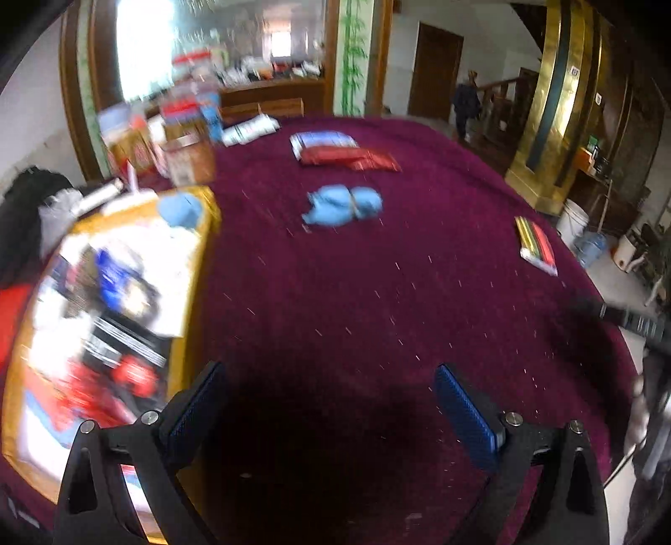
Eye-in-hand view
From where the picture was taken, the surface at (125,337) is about 133 millimetres away.
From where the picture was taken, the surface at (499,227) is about 311 millimetres away.
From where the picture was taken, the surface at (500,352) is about 185 millimetres away.
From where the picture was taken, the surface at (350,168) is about 386 millimetres away.
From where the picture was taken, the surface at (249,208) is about 296 millimetres away.
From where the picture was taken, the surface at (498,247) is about 278 millimetres away.
